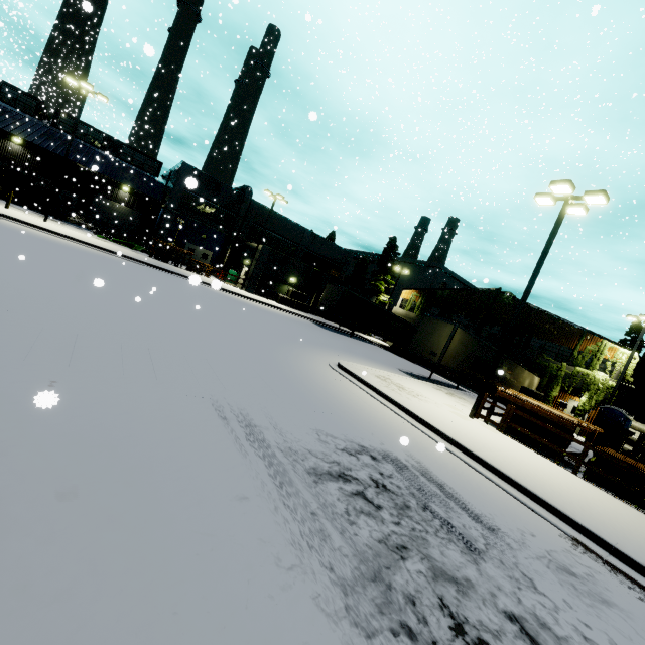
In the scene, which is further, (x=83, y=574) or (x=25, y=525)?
(x=25, y=525)

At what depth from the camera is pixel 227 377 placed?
789 centimetres

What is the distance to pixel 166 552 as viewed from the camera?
2932 millimetres

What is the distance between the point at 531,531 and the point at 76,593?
7275mm

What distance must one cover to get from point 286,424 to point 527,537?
4901 mm

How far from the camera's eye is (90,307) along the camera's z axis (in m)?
8.99

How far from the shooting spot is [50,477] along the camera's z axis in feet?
10.6

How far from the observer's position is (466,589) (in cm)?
399

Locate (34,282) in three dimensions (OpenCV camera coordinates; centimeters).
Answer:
(-828, -115, 928)

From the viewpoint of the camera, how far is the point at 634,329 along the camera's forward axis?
194ft

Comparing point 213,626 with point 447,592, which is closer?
point 213,626

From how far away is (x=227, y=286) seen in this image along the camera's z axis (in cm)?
2975

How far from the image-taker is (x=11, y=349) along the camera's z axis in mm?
5285

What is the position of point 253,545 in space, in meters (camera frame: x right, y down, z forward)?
(-0.72, 2.34, 3.38)

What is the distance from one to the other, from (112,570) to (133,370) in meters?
4.30

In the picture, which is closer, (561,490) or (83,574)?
(83,574)

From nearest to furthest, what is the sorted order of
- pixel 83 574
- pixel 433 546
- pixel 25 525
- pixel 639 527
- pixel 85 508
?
1. pixel 83 574
2. pixel 25 525
3. pixel 85 508
4. pixel 433 546
5. pixel 639 527

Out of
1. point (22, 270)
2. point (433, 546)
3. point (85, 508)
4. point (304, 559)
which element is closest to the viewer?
point (85, 508)

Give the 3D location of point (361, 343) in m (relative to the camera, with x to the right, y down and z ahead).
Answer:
(3.62, 1.93, 30.12)

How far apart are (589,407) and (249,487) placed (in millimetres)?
30872

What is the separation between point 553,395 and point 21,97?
193ft

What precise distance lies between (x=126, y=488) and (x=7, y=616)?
1.38 m

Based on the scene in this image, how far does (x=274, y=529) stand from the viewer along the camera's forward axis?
3711mm
